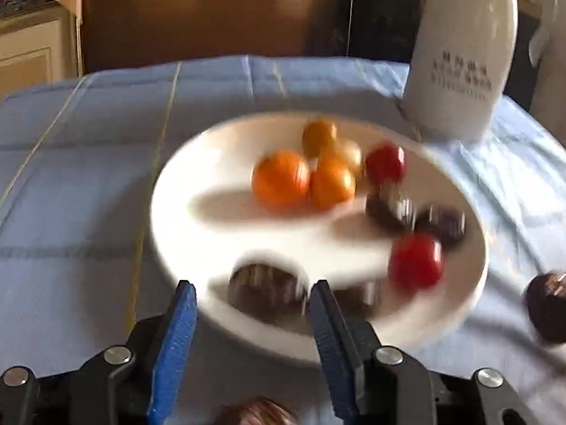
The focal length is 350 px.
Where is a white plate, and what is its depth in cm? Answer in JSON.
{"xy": [207, 221], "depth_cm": 25.9}
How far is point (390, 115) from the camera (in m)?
0.43
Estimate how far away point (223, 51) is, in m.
1.04
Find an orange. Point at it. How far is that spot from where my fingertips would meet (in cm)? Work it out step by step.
Where the fingertips would meet: pixel (251, 295), depth ≈ 13.1 cm
Orange: pixel (280, 181), depth ≈ 25.7 cm
Ahead = object depth − fingertip depth = 25.7 − 13.1 = 12.6 cm
Right of the fingertips ≈ 2.1 cm
Down from the fingertips ≈ -5.2 cm
Straight-line distance = √(ahead² + right² + down²) = √(12.6² + 2.1² + (-5.2)²) = 13.8 cm
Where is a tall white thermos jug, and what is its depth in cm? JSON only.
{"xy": [468, 25], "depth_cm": 31.1}
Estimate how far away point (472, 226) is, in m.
0.23
